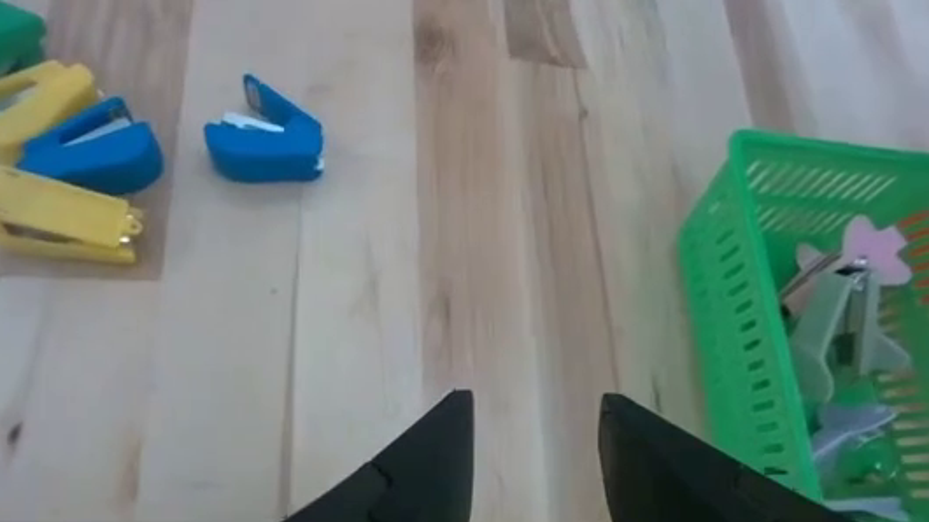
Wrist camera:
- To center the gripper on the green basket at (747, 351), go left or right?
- right
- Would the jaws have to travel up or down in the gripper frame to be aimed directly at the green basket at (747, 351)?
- down
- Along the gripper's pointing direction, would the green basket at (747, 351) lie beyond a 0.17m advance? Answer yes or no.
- no
